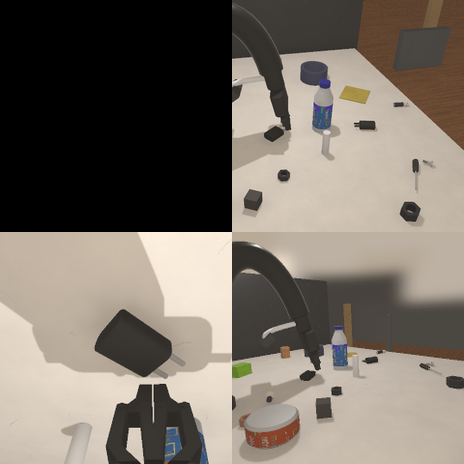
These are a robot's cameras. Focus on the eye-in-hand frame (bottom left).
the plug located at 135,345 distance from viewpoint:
13 cm
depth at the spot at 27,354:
18 cm
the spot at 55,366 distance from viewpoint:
19 cm
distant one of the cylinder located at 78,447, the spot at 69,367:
the cylinder located at 78,447
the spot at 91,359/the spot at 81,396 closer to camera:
the spot at 91,359
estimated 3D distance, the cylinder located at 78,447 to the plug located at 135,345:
15 cm
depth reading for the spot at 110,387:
20 cm
